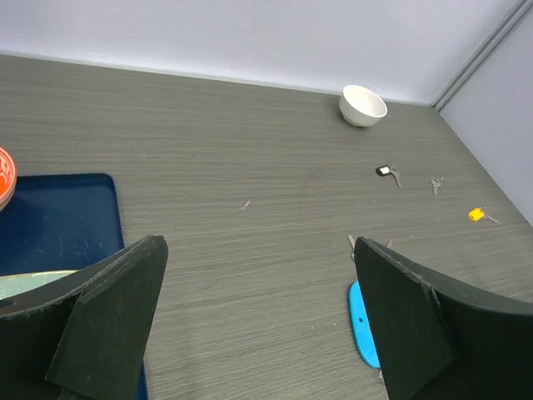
To fix the centring error on the blue segment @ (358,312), should the camera be rotated right or left?
Answer: right
Does the right half of the photo contain less or more of the blue segment than the left half?
Answer: more
